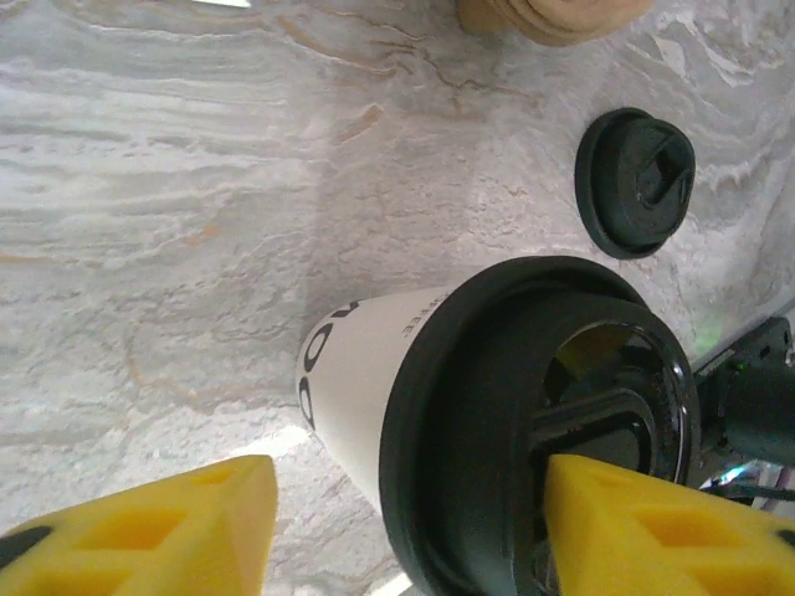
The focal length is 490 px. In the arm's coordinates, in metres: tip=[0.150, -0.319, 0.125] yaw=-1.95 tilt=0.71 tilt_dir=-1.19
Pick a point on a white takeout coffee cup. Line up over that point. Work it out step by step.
White takeout coffee cup: at (354, 386)
Going straight down, the gripper lands at: (409, 481)
Offset right in the image: about 0.007 m, after correcting for the viewing angle (in raw pixels, the point is left of the landing spot)
Offset up in the image: about 0.012 m
Image right, in the arm's axes = (cos(yaw), sin(yaw)) = (cos(-1.95), sin(-1.95)) = (-0.370, -0.929)
Image up, in the arm's axes = (-sin(yaw), cos(yaw)) = (0.929, -0.370)
Move = offset right * image right + offset up * image up = 0.007 * (-0.370, -0.929) + 0.012 * (0.929, -0.370) = (0.009, -0.011) m
Goal = tip + move = (0.150, -0.319) + (0.009, -0.011) = (0.159, -0.330) m
Distance to move = sqrt(0.009^2 + (-0.011)^2) = 0.014 m
Lined up before moving (within 0.02 m)? 0.014 < 0.02, so yes
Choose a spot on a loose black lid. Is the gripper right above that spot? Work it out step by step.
Loose black lid: at (637, 180)
Going straight down, the gripper lands at: (409, 481)
Offset right in the image: about 0.204 m
Offset up in the image: about 0.104 m
Image right, in the arm's axes = (cos(yaw), sin(yaw)) = (cos(-1.95), sin(-1.95)) = (-0.370, -0.929)
Image up, in the arm's axes = (-sin(yaw), cos(yaw)) = (0.929, -0.370)
Move = offset right * image right + offset up * image up = 0.204 * (-0.370, -0.929) + 0.104 * (0.929, -0.370) = (0.021, -0.228) m
Goal = tip + move = (0.150, -0.319) + (0.021, -0.228) = (0.171, -0.547) m
Distance to move = sqrt(0.021^2 + (-0.228)^2) = 0.229 m
Lined up (within 0.02 m)? 0.229 >= 0.02, so no
